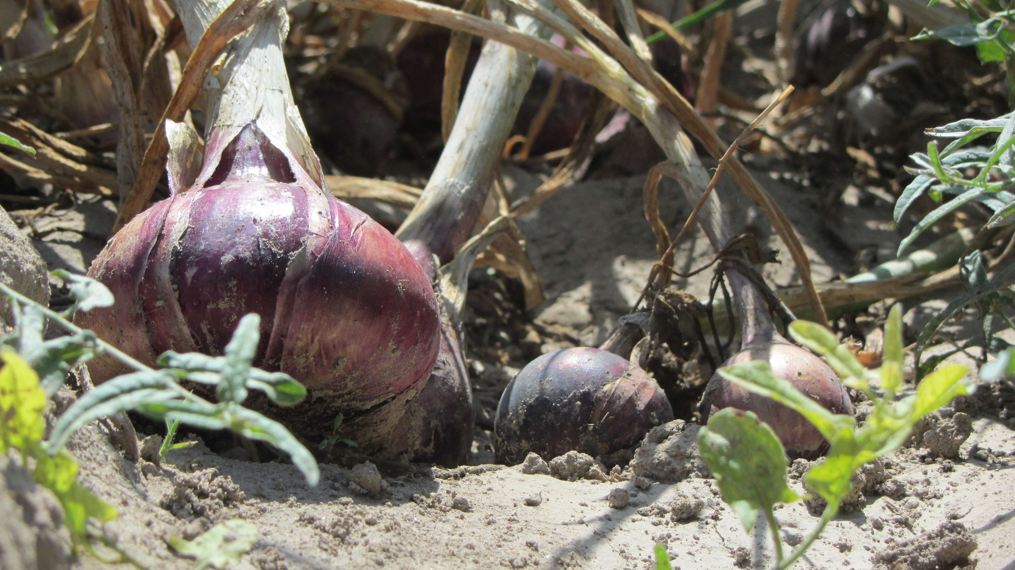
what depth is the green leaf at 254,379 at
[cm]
approx. 20.7 cm
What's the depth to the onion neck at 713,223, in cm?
approx. 35.8 cm
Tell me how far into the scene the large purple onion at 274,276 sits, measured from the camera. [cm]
approx. 26.5 cm
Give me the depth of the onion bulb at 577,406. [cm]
approx. 31.3 cm
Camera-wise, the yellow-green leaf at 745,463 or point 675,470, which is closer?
the yellow-green leaf at 745,463
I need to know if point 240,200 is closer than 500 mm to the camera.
yes
